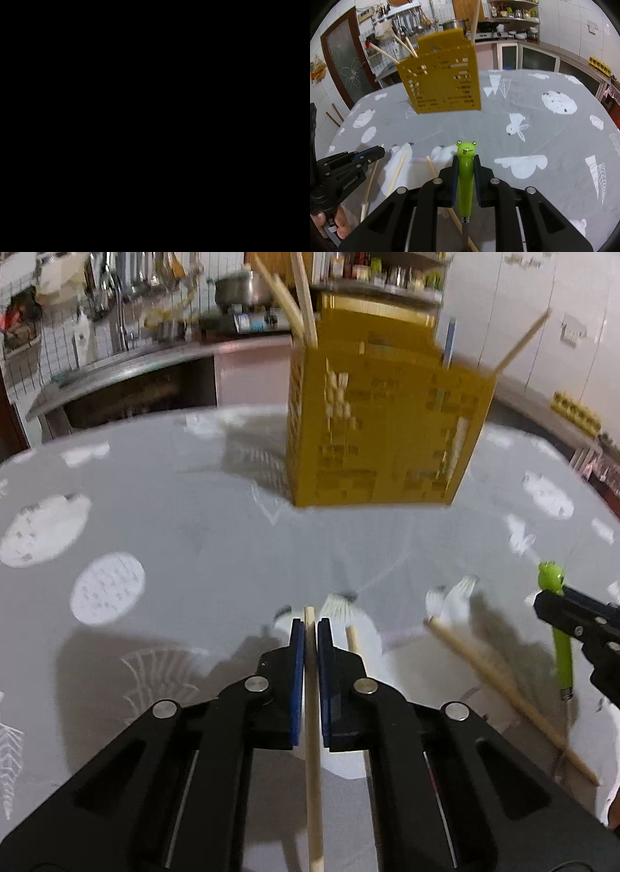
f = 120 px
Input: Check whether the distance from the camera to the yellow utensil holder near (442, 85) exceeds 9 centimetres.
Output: yes
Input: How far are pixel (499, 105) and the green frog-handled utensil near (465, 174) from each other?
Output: 17.9 centimetres
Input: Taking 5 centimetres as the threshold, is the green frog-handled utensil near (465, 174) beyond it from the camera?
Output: yes
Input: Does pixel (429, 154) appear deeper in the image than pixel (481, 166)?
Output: yes
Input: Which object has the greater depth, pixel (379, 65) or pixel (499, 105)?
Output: pixel (379, 65)
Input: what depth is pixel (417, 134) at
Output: 22.2 centimetres
